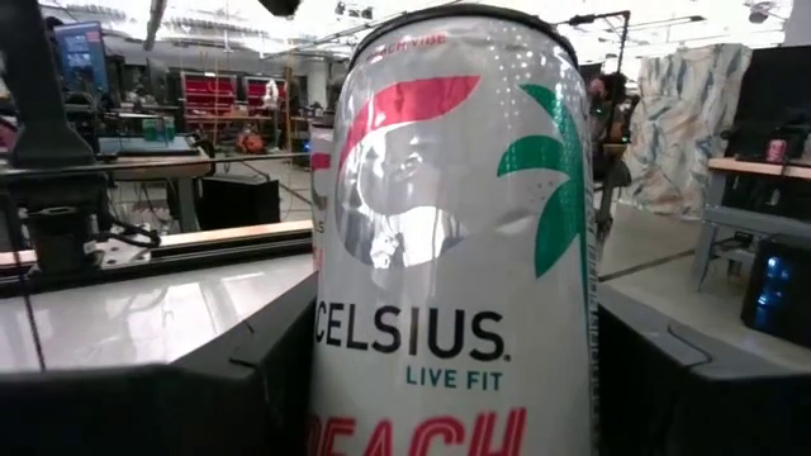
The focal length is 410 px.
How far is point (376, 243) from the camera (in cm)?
6.9
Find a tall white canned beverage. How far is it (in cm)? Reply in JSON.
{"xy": [454, 309], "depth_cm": 6.3}
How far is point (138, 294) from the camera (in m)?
0.477
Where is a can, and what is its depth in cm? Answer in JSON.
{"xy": [317, 134], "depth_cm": 22.9}
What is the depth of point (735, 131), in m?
2.354
